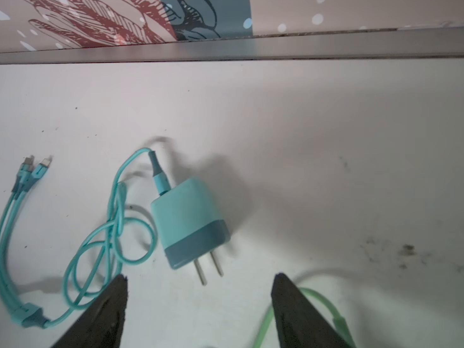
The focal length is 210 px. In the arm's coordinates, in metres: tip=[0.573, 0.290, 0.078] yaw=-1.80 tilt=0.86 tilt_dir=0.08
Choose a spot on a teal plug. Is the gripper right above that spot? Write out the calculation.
Teal plug: pixel (189, 221)
Where the gripper would land: (227, 268)
Gap right in the picture ≈ -0.017 m
Gap up in the picture ≈ 0.028 m
Picture right, in the arm's axes = (cos(yaw), sin(yaw)) = (cos(-1.80), sin(-1.80)) = (-0.227, -0.974)
Picture up, in the arm's axes = (-sin(yaw), cos(yaw)) = (0.974, -0.227)
Move = gap right * picture right + gap up * picture up = -0.017 * (-0.227, -0.974) + 0.028 * (0.974, -0.227) = (0.031, 0.010) m
Goal = tip + move = (0.573, 0.290) + (0.031, 0.010) = (0.604, 0.300) m
Length of the move = sqrt(0.031^2 + 0.010^2) = 0.033 m
Lined up (within 0.02 m)? 0.033 >= 0.02, so no
